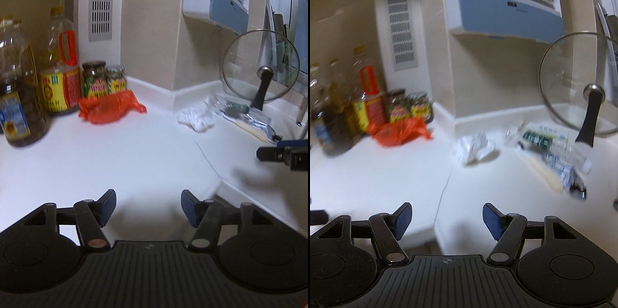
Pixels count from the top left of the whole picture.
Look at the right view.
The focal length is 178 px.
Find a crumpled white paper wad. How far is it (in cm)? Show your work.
Location: (472, 148)
Opposite edges: (454, 154), (492, 141)
Size in pixels = √((492 - 454)² + (154 - 141)²) = 40 px
Real size ≈ 8.3 cm
Distance = focal length × real size / size in pixels = 178 × 8.3 / 40 = 36.9 cm
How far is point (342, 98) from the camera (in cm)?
47.8
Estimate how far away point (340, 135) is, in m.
0.446
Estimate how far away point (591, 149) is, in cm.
35.9
